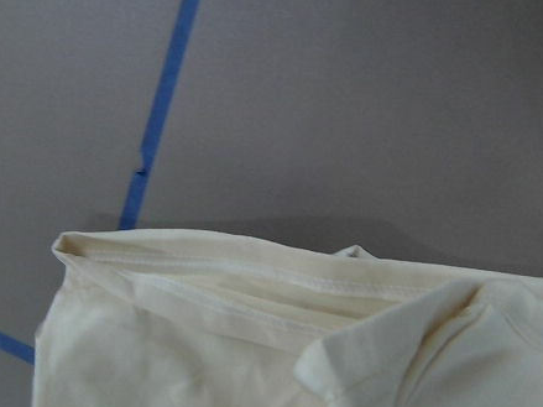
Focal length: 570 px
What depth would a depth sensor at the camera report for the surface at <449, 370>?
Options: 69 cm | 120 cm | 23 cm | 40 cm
23 cm
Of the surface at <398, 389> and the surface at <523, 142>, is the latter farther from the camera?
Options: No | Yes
Yes
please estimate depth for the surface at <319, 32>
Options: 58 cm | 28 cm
28 cm
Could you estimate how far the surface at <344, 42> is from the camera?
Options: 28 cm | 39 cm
28 cm
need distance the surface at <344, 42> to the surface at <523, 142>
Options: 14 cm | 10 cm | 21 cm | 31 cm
10 cm
